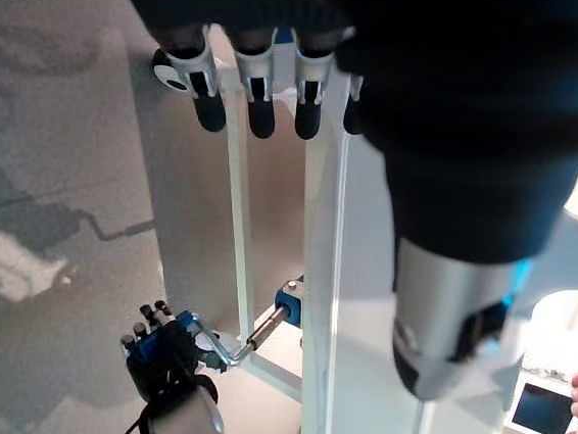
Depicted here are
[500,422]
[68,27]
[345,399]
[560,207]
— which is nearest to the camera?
[560,207]

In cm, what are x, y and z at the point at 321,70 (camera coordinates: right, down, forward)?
(1.4, -6.2, 14.1)

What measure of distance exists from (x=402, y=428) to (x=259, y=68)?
1.438 feet

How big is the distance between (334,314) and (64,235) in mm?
513

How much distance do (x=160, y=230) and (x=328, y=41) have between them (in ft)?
2.382

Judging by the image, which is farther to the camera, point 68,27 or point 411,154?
point 68,27

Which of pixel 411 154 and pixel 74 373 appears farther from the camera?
pixel 74 373

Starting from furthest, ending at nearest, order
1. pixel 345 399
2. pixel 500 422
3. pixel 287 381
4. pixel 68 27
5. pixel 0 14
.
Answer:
pixel 287 381 → pixel 68 27 → pixel 0 14 → pixel 345 399 → pixel 500 422

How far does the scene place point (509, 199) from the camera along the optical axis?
0.062 metres

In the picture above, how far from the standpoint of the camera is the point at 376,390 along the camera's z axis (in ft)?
1.288

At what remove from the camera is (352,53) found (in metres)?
0.064

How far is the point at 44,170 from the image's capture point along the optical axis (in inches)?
21.52

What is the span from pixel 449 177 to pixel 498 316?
0.135 ft

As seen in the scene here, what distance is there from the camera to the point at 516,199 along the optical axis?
0.062 metres

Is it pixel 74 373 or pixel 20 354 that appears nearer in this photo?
pixel 20 354

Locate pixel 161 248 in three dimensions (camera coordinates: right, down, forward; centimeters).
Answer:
(-30.7, 7.8, 77.6)

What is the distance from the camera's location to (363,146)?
33.8 centimetres

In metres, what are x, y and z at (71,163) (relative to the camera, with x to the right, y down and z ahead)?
(-0.381, -0.092, 0.580)

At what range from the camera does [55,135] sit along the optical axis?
1.810 ft

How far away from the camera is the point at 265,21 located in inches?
2.68

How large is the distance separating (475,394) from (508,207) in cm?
36.8

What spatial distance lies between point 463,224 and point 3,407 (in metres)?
0.812

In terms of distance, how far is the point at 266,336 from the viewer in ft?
1.545
